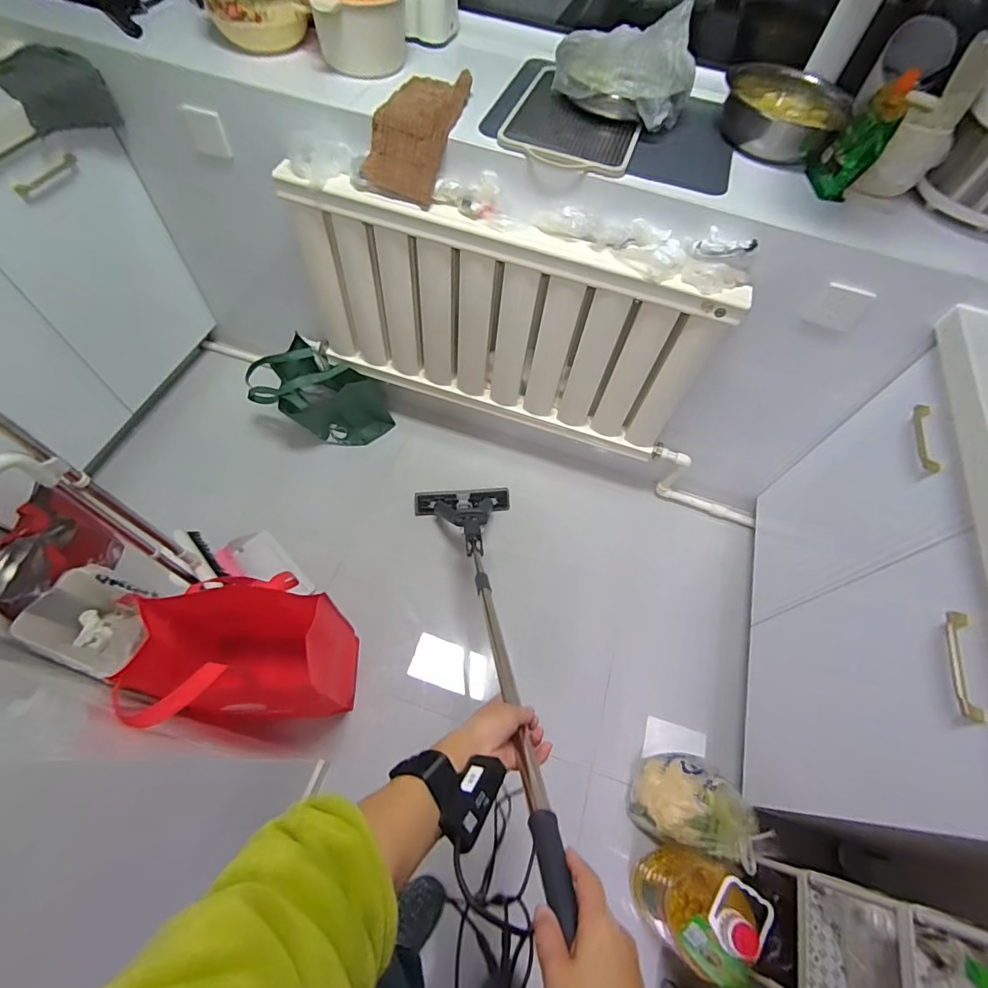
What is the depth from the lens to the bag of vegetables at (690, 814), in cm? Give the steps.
Opposite edges: (630, 783), (771, 835)
Real size across the view ≈ 33.6 cm
Size in pixels = √((771 - 630)² + (835 - 783)²) = 150 px
Focal length ≈ 480 px
Distance from the camera = focal length × real size / size in pixels = 480 × 33.6 / 150 = 107.5 cm
